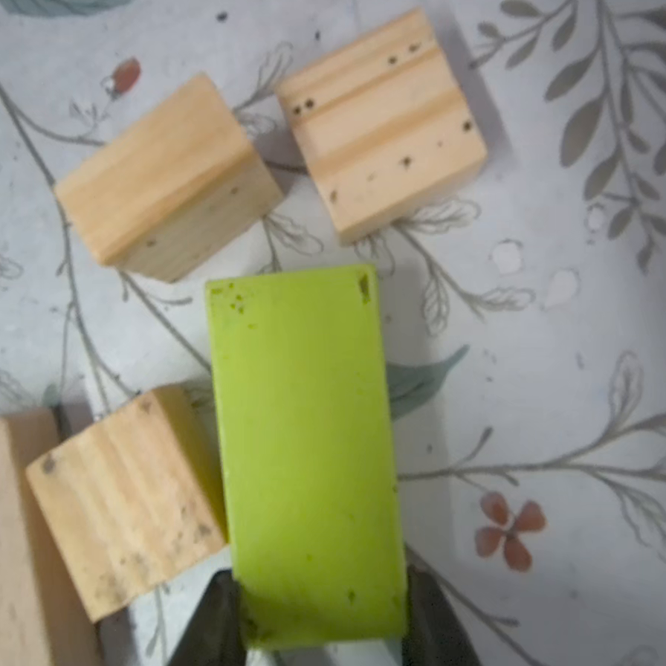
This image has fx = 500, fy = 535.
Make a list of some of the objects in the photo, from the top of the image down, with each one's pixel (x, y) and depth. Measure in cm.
wooden cube: [383, 126], 8.9 cm
wooden cube: [184, 180], 7.7 cm
wooden cube: [131, 502], 9.1 cm

